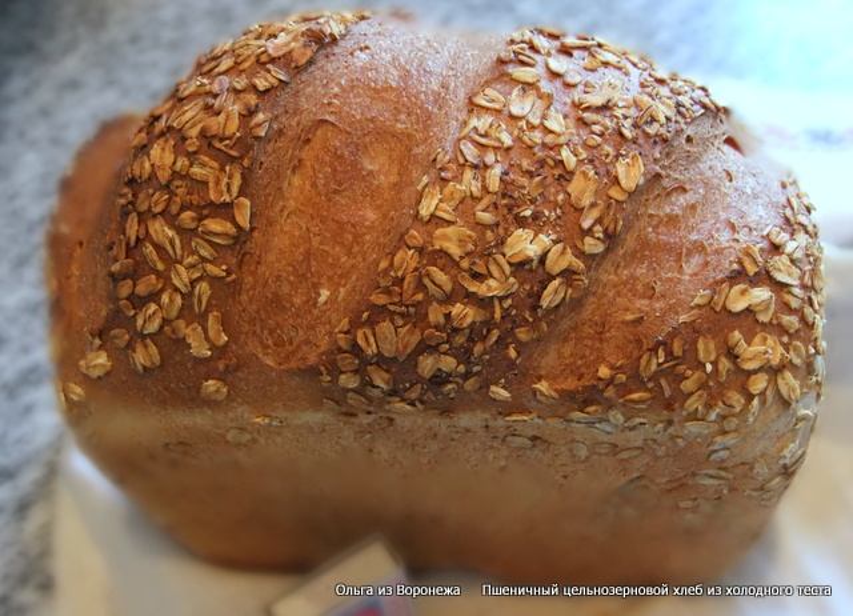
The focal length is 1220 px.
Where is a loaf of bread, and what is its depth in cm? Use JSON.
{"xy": [437, 306], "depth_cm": 32.5}
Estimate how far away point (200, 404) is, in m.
0.342
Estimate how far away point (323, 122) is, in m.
0.335
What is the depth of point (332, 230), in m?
0.329
